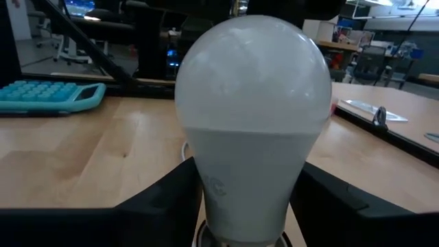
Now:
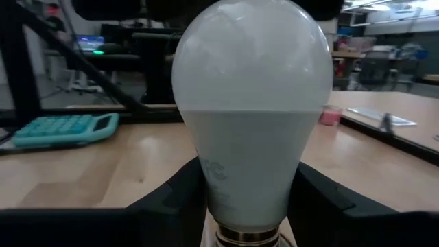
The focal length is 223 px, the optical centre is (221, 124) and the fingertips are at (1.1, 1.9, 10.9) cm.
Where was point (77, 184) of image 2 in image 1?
[55, 155]
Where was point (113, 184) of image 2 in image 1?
[94, 157]
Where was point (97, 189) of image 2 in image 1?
[75, 161]
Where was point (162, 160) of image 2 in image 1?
[150, 136]
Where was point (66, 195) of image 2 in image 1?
[41, 166]
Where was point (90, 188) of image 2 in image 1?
[68, 159]
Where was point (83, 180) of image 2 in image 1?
[61, 151]
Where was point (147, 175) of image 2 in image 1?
[132, 150]
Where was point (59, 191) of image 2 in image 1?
[34, 161]
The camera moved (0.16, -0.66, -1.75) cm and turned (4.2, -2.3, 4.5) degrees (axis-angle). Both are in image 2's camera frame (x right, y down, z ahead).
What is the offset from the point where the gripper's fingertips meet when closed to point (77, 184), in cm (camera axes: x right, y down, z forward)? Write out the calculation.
Same point in image 1: (55, 155)
Lens distortion: small
Corrected for the turn = (55, 155) rotated by (-4.2, 2.3, -4.5) degrees = (70, 183)
Parallax in x = 70 − 77 = -7 px, too small to triangulate
Depth ≈ 27.8 cm
Right of the camera ≈ -18.1 cm
Down from the camera ≈ 7.6 cm
From the fingertips = (right, down, depth) − fingertips = (-18.1, 7.6, 27.8) − (1.1, 1.9, 10.9) = (-19.2, 5.7, 16.9) cm
Between the fingers? no
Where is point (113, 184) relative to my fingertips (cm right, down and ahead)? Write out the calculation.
Same point in image 1: (94, 157)
Lens distortion: small
Corrected for the turn = (94, 157) rotated by (-4.2, 2.3, -4.5) degrees = (107, 183)
Parallax in x = 107 − 113 = -6 px, too small to triangulate
Depth ≈ 28.2 cm
Right of the camera = (x − centre x) × depth / focal length = (113 − 221) × 28.2 / 223 = -13.7 cm
Down from the camera = (y − centre y) × depth / focal length = (184 − 124) × 28.2 / 223 = 7.6 cm
From the fingertips = (right, down, depth) − fingertips = (-13.7, 7.6, 28.2) − (1.1, 1.9, 10.9) = (-14.8, 5.7, 17.3) cm
Between the fingers? no
